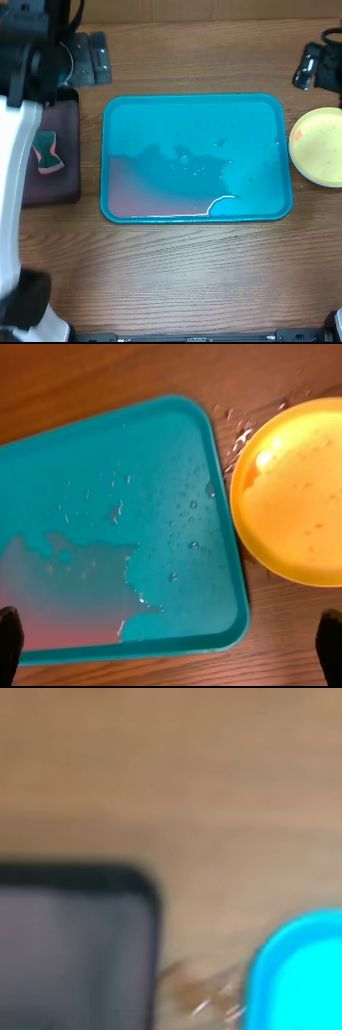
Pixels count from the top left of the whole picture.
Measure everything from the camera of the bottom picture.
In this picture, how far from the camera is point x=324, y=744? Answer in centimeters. 48.9
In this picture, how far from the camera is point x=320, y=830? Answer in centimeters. 47.0
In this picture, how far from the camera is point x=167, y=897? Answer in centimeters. 46.4
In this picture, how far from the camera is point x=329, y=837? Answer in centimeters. 46.8
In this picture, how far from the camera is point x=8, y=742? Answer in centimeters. 50.8
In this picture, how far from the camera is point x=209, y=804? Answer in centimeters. 48.2
